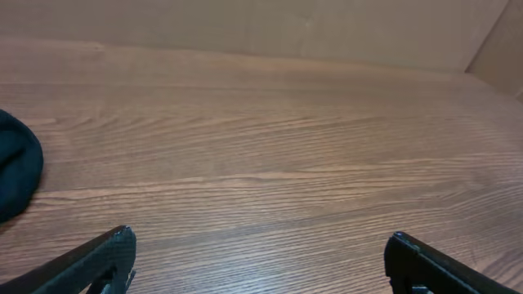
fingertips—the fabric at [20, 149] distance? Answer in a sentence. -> The gap between the jaw tips and the fabric is about 0.271 m.
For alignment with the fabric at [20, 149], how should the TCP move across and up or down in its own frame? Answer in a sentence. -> In the gripper's frame, pointing the fingers straight at the fabric at [20, 149] calls for a shift of 0.224 m left and 0.037 m down.
